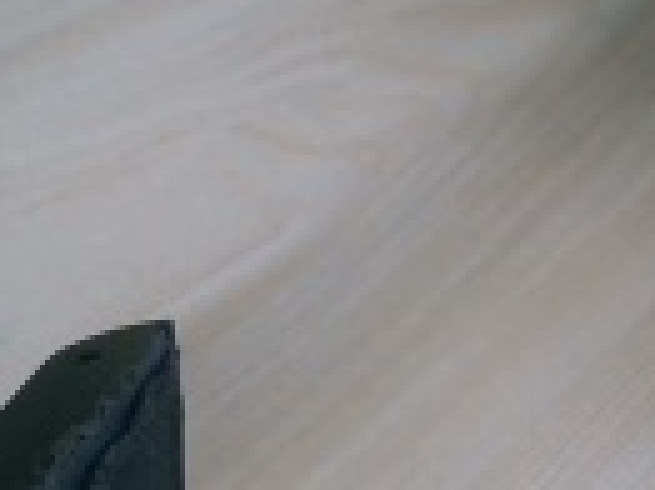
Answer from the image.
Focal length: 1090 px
Query: How far is pixel (517, 327) from where the picture was taken? I need it in inches. Leave out the unit.
Result: 9.4
Query: Looking at this photo, is pixel (282, 97) or pixel (317, 487) farther from where the picture was taken?
Result: pixel (282, 97)
Query: How far apart are pixel (452, 22) and pixel (282, 97) in real space, point to point? I need it in inches. Leave out the unit.
Result: 2.2
Query: Of pixel (7, 72) and pixel (452, 22), which has the smaller depth?
Result: pixel (7, 72)
Query: Find the distance between pixel (322, 17) and pixel (517, 327). I need it in inches. Leave out the unit.
Result: 3.3
Query: Pixel (322, 17) is further than pixel (2, 62) by how much? I need it in inches. Leave out the unit.
Result: 1.5
Query: Pixel (7, 72) from pixel (317, 487), distance? I need it in inches. Leave out the unit.
Result: 4.0
